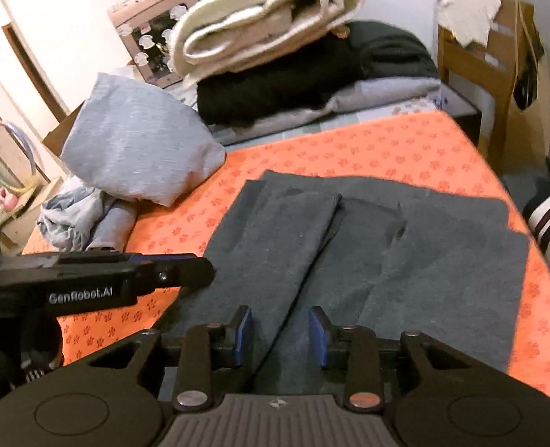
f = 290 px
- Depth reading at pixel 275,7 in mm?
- It's roughly 252 millimeters from the lens.
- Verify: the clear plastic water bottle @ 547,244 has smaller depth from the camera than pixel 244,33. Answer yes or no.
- I can't spot any clear plastic water bottle.
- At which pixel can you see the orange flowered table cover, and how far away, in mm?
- 366,146, 296 millimeters
